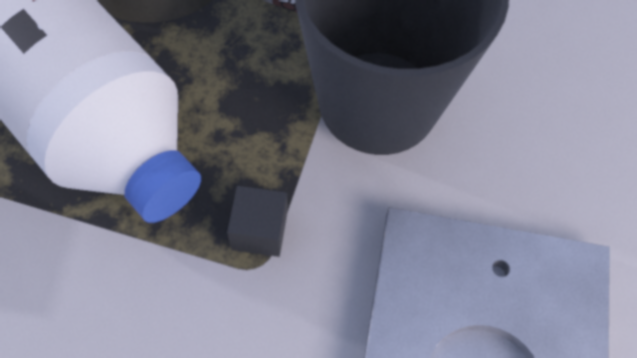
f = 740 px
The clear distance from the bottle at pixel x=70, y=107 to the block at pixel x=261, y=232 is 1.6 cm.
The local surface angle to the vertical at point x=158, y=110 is 32°.
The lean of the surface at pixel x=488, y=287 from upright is 90°.
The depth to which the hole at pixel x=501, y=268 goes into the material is 0.9 cm.
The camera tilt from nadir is 26°.
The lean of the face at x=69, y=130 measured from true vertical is 41°.
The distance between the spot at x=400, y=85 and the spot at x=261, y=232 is 8.9 cm.
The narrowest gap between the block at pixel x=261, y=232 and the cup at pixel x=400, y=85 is 4.2 cm.
